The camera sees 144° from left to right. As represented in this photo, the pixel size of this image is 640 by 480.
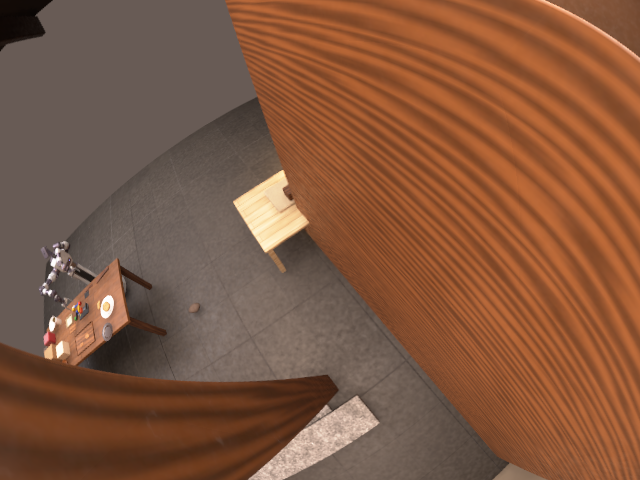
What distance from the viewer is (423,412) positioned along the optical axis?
200.6 centimetres

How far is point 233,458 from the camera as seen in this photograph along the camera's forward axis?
299 millimetres

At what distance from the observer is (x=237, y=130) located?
4656mm

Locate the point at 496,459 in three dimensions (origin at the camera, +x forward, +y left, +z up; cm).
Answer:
(152.0, -189.3, -235.5)

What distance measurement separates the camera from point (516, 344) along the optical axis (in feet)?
2.196

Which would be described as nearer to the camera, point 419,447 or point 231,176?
point 419,447

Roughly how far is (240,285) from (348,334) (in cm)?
141.7

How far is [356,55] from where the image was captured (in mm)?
584

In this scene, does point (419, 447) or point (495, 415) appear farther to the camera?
point (419, 447)

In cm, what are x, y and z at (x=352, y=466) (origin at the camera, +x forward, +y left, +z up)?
(182.3, -32.5, -226.2)

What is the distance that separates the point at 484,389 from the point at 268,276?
251.4 centimetres

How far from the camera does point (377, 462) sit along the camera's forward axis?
1.810 meters

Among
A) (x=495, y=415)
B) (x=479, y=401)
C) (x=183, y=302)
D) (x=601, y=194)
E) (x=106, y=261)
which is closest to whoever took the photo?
(x=601, y=194)

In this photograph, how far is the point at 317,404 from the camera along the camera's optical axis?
3.569ft

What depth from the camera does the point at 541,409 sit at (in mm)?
629

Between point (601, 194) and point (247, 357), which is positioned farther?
point (247, 357)

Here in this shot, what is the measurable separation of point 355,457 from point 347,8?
311.8cm

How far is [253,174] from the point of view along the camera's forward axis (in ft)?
12.810

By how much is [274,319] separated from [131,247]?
3.001 metres

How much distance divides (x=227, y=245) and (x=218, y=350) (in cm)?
139.5

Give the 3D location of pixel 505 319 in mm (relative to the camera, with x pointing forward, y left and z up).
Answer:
(677, -630, -270)

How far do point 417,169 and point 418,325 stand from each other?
3.797 feet

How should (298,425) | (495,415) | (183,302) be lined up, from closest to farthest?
(298,425)
(495,415)
(183,302)
